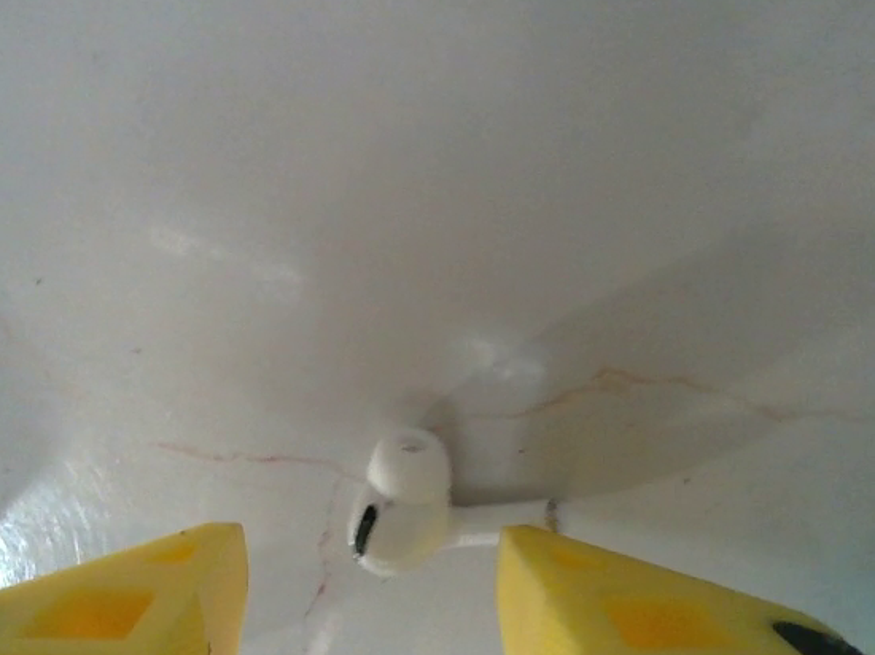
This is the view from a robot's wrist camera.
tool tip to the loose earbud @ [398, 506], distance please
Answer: 9 mm
